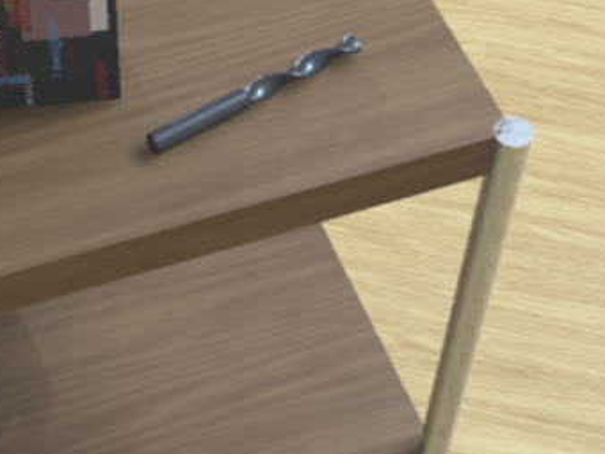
Input: What depth does the camera see the point at 164,248 at?
Output: about 17.5 inches
Input: Would the point at 459,20 be more than 100 inches from the camera in this shot? True or false?
Output: false
Input: Find out if the point at 509,392 is farther than 90 inches from the camera
True or false?
Output: false
Input: In the actual world, the point at 346,57 is how far from the point at 509,392?
Output: about 24.5 inches
Input: In this picture, how far from the camera is the point at 246,187?
Output: about 17.6 inches
Input: Work out how far the point at 56,429 is from the camera's viewpoint.
Output: about 23.7 inches
